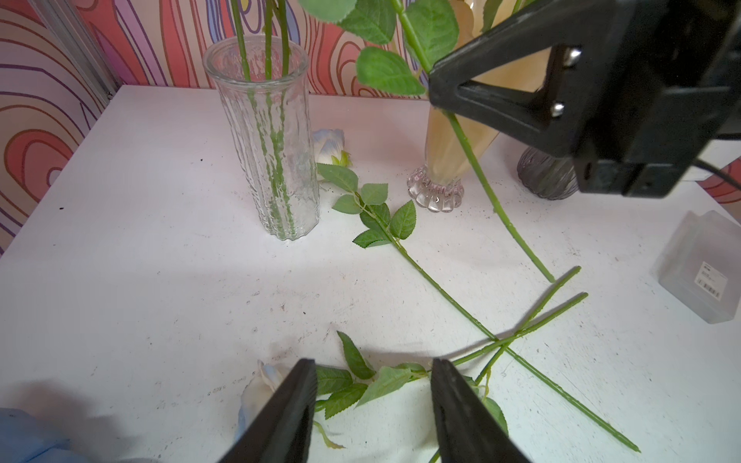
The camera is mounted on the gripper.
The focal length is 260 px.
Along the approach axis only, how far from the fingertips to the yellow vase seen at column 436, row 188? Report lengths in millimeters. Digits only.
309

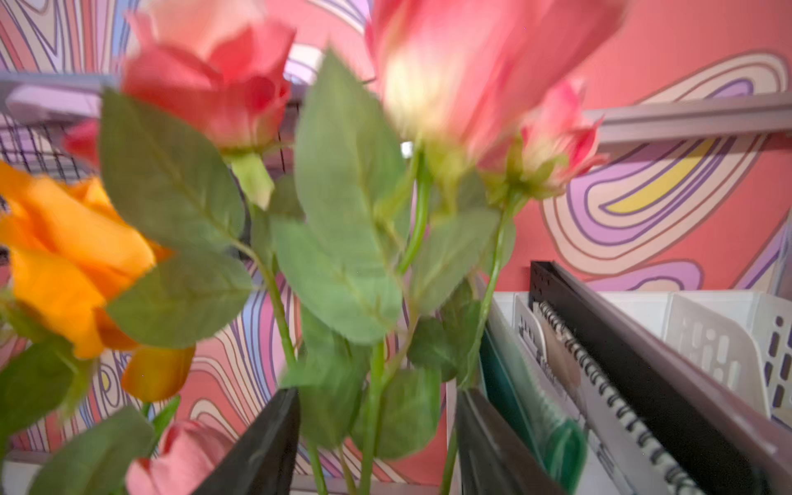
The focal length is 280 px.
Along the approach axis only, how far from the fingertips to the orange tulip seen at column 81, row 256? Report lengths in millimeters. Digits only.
19

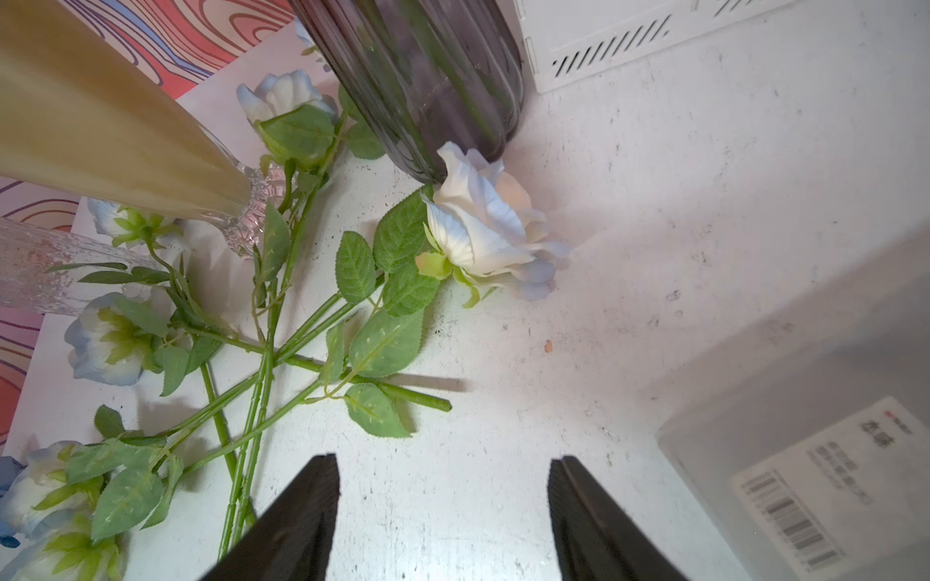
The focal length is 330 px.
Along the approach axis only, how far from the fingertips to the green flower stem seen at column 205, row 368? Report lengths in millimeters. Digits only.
179

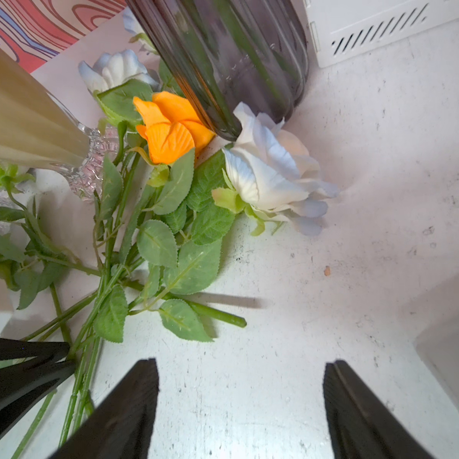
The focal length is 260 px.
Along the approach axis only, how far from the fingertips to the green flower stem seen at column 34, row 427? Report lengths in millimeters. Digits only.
89

